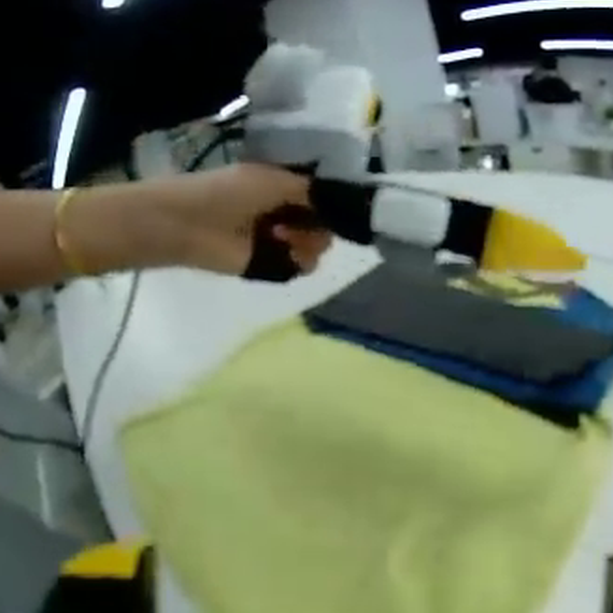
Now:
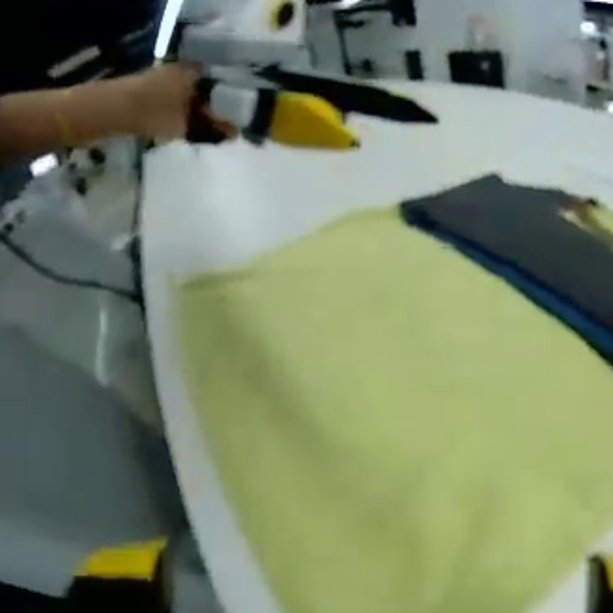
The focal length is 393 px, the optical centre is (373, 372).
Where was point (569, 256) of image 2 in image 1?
[466, 323]
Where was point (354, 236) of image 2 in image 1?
[265, 354]
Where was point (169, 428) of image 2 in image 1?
hidden
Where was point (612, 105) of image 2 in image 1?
[486, 161]
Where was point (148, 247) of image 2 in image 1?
[77, 392]
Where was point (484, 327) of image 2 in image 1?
[402, 412]
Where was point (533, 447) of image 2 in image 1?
[473, 506]
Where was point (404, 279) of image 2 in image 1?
[319, 385]
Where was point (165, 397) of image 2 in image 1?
[123, 538]
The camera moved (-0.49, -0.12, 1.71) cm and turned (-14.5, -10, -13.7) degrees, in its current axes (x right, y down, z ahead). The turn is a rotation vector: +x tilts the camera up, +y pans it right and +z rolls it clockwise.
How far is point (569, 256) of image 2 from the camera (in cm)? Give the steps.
Match in image 1: (466, 323)
Lens distortion: too large to triangulate
Estimated depth ≈ 29.3 cm
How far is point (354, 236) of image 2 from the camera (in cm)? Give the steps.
Match in image 1: (265, 354)
Lens distortion: too large to triangulate
Estimated depth ≈ 36.5 cm
